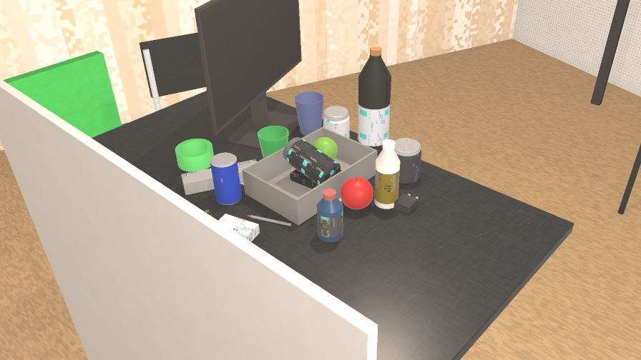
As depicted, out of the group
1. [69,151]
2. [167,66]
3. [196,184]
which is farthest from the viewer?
[167,66]

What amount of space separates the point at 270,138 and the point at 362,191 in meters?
0.360

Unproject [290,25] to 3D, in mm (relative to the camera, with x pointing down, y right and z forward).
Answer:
(-482, -95, 1750)

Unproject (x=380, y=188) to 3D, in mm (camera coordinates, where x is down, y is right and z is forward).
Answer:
(22, 146, 1378)

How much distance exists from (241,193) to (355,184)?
0.996 ft

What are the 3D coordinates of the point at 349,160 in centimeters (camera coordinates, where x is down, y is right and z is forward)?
(-5.5, 8.2, 158.5)

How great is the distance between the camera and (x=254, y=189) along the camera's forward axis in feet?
4.708

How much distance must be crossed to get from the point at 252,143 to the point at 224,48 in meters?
0.335

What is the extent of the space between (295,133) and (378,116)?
314 mm

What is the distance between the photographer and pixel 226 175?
1383 millimetres

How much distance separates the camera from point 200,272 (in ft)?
3.183

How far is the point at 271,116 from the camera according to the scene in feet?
5.944

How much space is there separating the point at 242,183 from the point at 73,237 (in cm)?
45.9

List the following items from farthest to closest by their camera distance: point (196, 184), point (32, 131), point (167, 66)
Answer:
point (167, 66) → point (196, 184) → point (32, 131)

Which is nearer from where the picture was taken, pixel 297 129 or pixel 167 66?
pixel 297 129

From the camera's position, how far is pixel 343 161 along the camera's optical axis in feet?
5.221

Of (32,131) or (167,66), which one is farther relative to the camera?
(167,66)

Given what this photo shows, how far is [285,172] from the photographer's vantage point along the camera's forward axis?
1551 mm

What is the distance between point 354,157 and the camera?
1564 millimetres

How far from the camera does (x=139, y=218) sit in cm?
106.5

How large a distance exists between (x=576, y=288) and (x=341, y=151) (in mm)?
1392

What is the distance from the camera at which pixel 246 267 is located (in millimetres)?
838

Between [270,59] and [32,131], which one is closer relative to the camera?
[32,131]
